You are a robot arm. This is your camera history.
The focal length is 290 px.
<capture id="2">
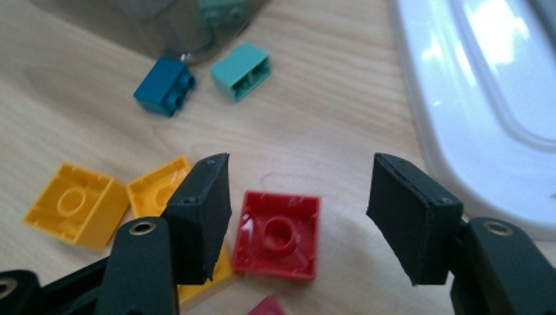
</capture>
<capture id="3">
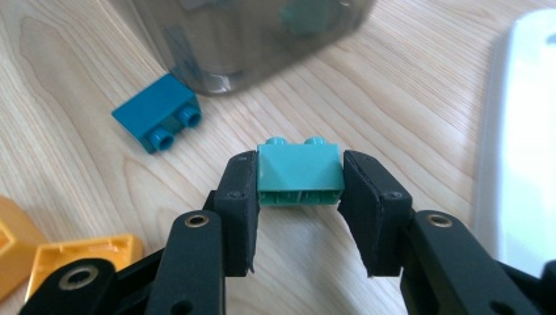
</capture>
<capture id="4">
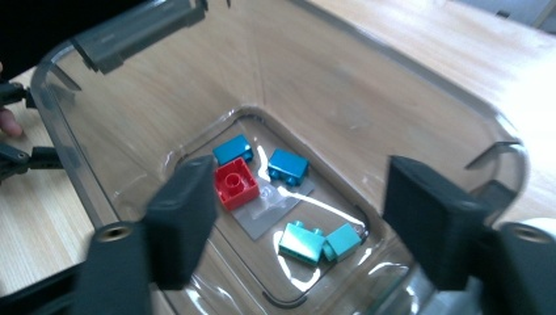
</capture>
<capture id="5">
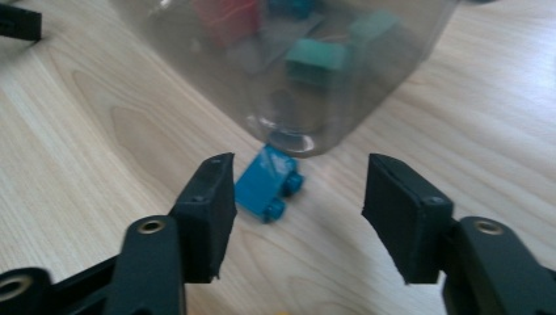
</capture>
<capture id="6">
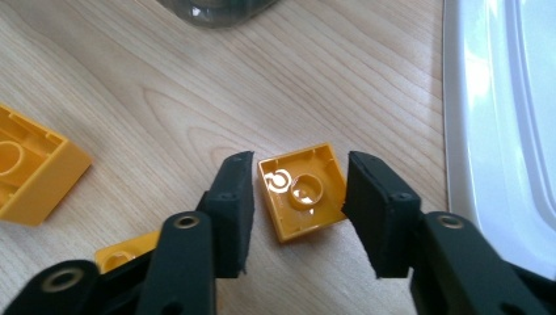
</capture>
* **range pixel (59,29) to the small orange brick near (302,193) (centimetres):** 15
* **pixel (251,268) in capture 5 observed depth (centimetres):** 13
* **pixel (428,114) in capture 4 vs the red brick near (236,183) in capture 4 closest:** pixel (428,114) in capture 4
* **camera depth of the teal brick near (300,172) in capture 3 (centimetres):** 9
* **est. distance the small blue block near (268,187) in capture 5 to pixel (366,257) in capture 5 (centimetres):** 5
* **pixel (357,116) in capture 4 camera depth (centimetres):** 20
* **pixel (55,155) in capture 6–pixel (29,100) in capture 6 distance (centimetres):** 5
